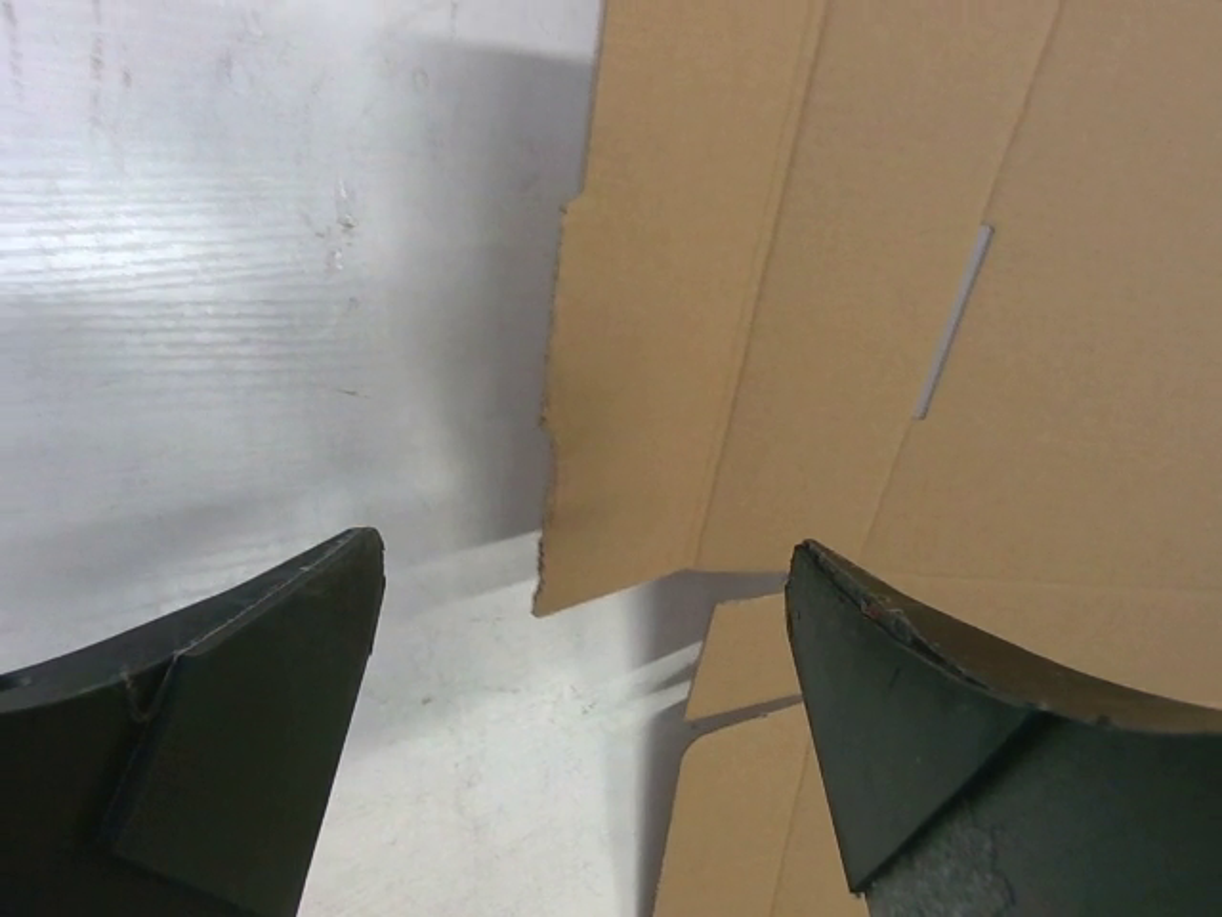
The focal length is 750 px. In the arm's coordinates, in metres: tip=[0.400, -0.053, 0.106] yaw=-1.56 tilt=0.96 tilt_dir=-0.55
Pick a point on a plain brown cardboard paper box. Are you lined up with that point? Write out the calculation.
Plain brown cardboard paper box: pixel (760, 383)
Going straight down, the gripper lands at: (403, 494)
Error right in the picture ≈ 0.079 m
Error up in the picture ≈ 0.034 m
Picture right, in the arm's axes = (cos(yaw), sin(yaw)) = (cos(-1.56), sin(-1.56)) = (0.011, -1.000)
Picture up, in the arm's axes = (-sin(yaw), cos(yaw)) = (1.000, 0.011)
Move = error right × picture right + error up × picture up = 0.079 × (0.011, -1.000) + 0.034 × (1.000, 0.011) = (0.035, -0.079) m
Target = tip + move = (0.400, -0.053) + (0.035, -0.079) = (0.435, -0.132) m
Length of the move = √(0.035² + (-0.079)²) = 0.086 m
Lined up (within 0.02 m)? 0.086 ≥ 0.02, so no
